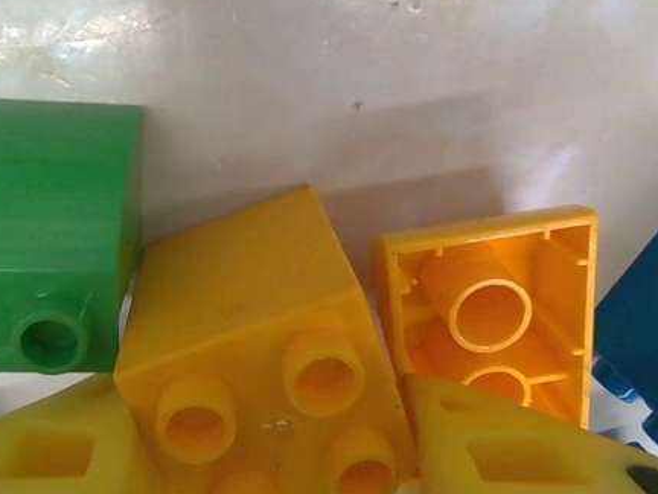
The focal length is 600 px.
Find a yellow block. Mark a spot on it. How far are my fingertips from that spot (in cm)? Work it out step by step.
Where the fingertips would meet: at (289, 402), depth ≈ 9.4 cm
Yellow block: at (485, 299), depth ≈ 9.9 cm
Forward = object depth − fingertip depth = 9.9 − 9.4 = 0.5 cm
Right of the fingertips ≈ 3.2 cm
Down from the fingertips ≈ -1.5 cm
Distance = √(forward² + right² + down²) = √(0.5² + 3.2² + (-1.5)²) = 3.6 cm
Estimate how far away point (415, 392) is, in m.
0.083
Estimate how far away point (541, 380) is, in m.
0.098
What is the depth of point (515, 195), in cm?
11.2
